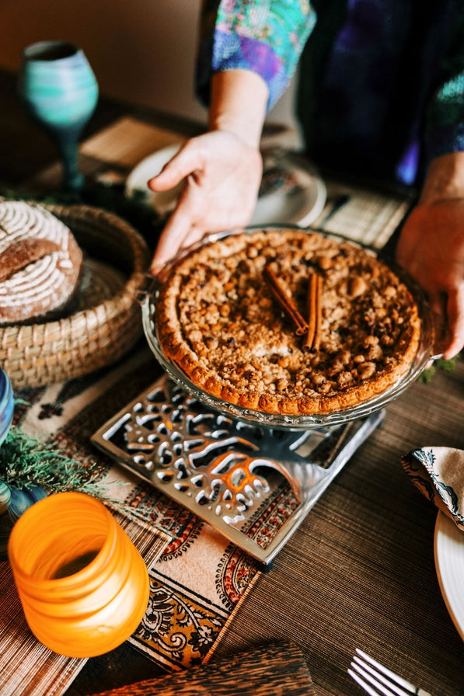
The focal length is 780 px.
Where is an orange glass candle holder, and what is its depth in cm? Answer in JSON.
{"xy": [78, 575], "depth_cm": 51.1}
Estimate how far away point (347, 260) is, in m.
0.787
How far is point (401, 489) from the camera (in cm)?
67.6
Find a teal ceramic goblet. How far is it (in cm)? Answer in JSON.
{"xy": [60, 97], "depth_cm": 84.5}
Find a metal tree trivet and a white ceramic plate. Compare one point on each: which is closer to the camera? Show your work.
Metal tree trivet: at (227, 460), depth ≈ 67.0 cm
White ceramic plate: at (275, 196), depth ≈ 96.6 cm
Compare the depths: 67.0 < 96.6
Closer to the camera: metal tree trivet
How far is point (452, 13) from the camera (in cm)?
90.1
